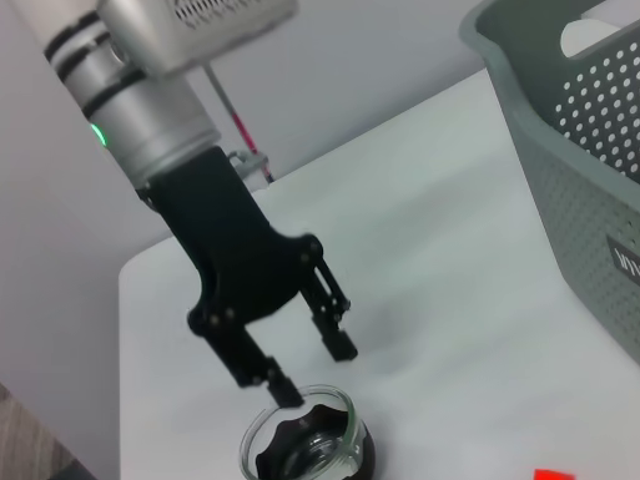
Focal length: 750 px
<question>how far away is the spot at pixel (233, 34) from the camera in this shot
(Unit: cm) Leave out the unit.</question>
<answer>34.5</answer>
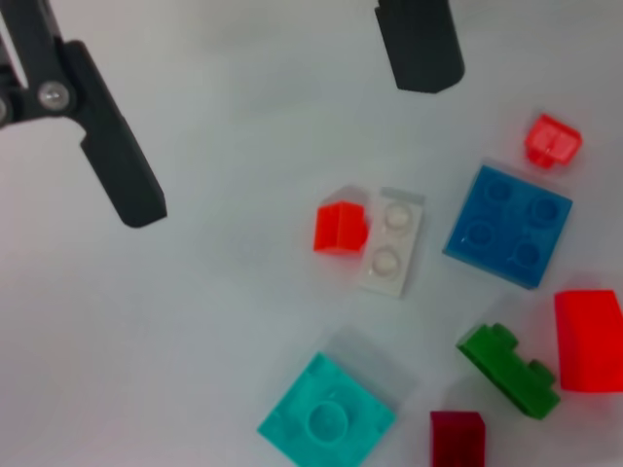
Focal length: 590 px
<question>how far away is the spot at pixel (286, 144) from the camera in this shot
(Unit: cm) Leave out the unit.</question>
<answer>21.1</answer>
